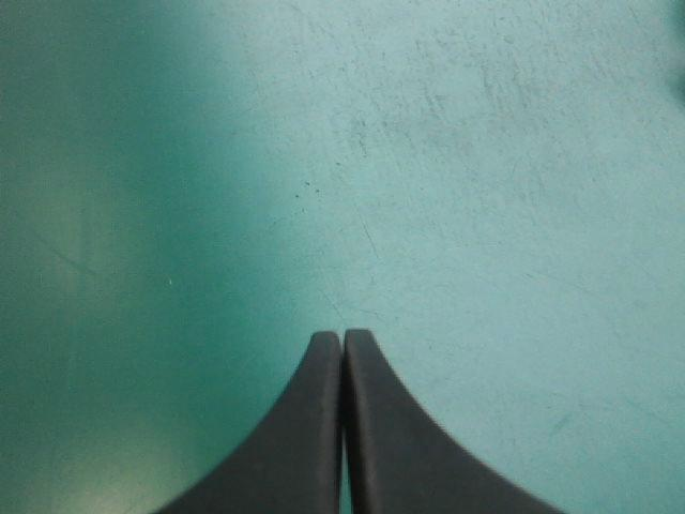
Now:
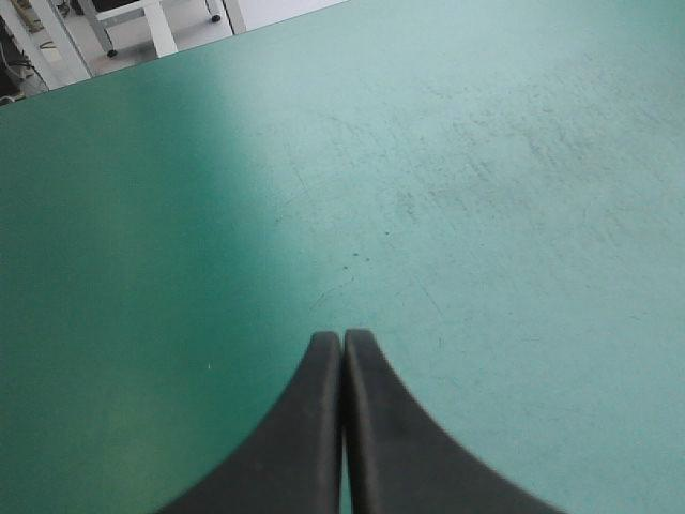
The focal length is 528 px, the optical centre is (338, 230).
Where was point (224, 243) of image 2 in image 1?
[179, 152]
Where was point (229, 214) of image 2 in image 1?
[183, 117]
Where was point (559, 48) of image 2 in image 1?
out of view
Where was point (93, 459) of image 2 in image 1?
[71, 356]
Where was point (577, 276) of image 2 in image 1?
[494, 231]
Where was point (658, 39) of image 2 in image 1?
out of view
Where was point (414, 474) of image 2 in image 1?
on the gripper
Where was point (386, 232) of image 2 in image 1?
[337, 163]
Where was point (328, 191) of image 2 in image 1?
[284, 104]
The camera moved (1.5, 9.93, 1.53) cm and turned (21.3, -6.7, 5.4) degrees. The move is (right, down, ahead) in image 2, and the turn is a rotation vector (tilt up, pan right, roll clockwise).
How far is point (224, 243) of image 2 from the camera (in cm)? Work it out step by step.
Same point in image 1: (179, 152)
Lens distortion: small
Corrected for the turn = (179, 152) rotated by (-21.3, 6.7, -5.4) degrees = (245, 363)
Disparity in y = 363 - 243 = 120 px
Pixels from centre = 363 - 230 = 133 px
Depth = (focal length * move down - pixels from centre * move ahead) / disparity = (528 * 9.93 - 133 * 1.53) / 120 = (5243.04 - 203.49) / 120 = 5039.55 / 120 = 42.0 cm
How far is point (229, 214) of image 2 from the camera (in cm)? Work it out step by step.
Same point in image 1: (183, 117)
Lens distortion: small
Corrected for the turn = (183, 117) rotated by (-21.3, 6.7, -5.4) degrees = (249, 328)
Disparity in y = 328 - 214 = 114 px
Pixels from centre = 328 - 230 = 98 px
Depth = (focal length * move down - pixels from centre * move ahead) / disparity = (528 * 9.93 - 98 * 1.53) / 114 = (5243.04 - 149.94) / 114 = 5093.1 / 114 = 44.7 cm
